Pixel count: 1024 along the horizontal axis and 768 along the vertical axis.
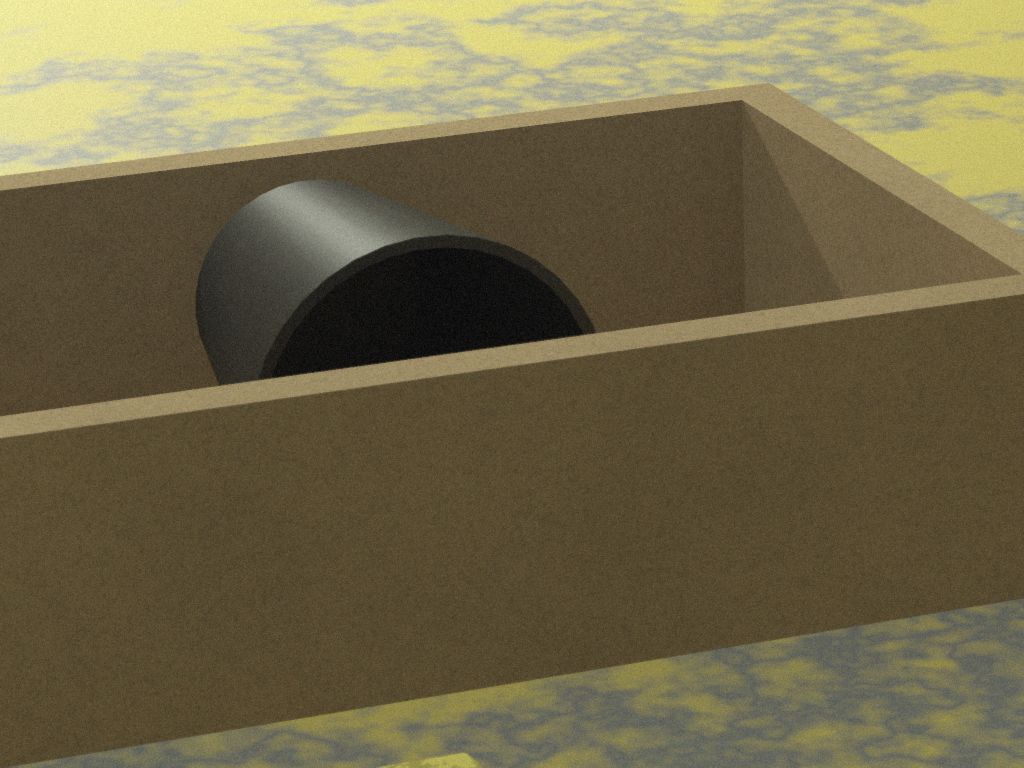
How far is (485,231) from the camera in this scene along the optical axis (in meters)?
1.051

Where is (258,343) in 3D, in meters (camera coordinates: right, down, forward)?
(-0.059, -0.009, 0.907)

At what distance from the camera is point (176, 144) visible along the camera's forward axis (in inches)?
52.10

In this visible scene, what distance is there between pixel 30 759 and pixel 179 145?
1.638 feet

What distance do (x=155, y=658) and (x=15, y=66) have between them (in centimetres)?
61.5

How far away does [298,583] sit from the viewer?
858 mm

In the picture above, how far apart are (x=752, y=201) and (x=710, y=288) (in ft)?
0.092

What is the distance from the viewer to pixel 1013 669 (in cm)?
88.0

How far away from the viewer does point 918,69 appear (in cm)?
138.5

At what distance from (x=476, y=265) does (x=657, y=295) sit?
0.402ft

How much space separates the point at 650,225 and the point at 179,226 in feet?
0.432

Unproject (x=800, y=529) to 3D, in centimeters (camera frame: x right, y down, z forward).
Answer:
(6.6, 3.3, 89.5)

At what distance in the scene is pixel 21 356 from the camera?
1019 millimetres

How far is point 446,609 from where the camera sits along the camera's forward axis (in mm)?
871

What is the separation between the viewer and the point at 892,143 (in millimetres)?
1295

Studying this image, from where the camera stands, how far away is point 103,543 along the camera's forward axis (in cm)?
84.0

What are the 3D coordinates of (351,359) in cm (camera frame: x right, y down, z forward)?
(-4.1, -0.6, 100.9)

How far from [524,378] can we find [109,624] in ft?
0.344
